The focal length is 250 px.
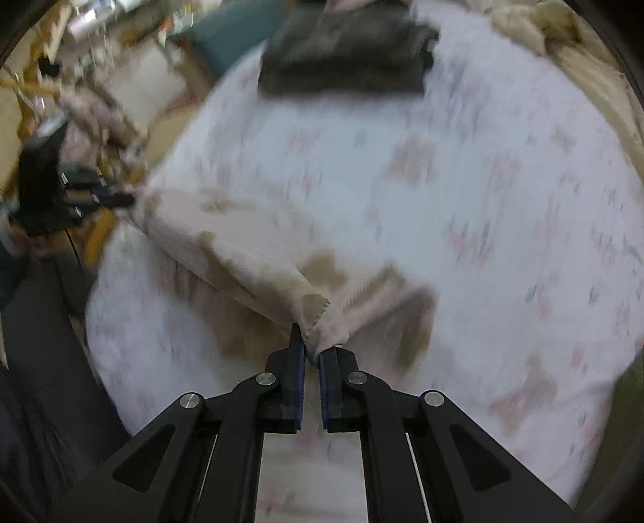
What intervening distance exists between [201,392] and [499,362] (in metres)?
0.27

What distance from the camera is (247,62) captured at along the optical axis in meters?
0.42

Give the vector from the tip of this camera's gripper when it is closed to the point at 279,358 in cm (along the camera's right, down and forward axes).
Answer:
(-1.5, 0.1, -3.1)

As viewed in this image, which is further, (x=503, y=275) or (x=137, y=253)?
(x=137, y=253)

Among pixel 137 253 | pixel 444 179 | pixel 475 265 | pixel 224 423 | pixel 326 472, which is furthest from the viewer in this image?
pixel 137 253

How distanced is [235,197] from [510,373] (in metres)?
0.34

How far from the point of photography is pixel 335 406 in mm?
70

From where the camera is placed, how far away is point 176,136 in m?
1.44

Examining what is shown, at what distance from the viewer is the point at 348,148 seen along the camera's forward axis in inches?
10.58

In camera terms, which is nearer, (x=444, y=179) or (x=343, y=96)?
(x=444, y=179)

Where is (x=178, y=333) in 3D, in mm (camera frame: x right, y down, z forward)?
(-142, 69, 231)

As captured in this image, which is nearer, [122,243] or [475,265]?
[475,265]

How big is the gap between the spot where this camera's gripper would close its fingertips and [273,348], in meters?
0.09

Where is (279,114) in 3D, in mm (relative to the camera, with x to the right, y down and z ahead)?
(-53, -242, 335)

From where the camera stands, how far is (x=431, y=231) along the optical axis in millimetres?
205

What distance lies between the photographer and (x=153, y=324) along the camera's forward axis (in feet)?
0.80

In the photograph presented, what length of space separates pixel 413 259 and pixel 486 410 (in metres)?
0.14

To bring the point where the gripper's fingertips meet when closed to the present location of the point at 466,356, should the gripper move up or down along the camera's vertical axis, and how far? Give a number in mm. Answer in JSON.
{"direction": "down", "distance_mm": 31}

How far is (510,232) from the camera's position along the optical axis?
17.5 cm

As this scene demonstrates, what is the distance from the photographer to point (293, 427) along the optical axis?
6.7cm

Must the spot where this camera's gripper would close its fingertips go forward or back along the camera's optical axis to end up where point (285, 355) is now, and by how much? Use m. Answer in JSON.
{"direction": "back", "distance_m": 0.031}

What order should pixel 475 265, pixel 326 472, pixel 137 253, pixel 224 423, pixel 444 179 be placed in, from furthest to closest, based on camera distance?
1. pixel 137 253
2. pixel 444 179
3. pixel 475 265
4. pixel 326 472
5. pixel 224 423

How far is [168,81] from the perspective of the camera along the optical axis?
1572mm

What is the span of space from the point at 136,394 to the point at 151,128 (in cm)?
245.4

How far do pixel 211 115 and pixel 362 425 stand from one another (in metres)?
0.54

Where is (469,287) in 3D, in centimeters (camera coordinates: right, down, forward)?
(13.0, 1.6, 17.7)

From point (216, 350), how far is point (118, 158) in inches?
62.78
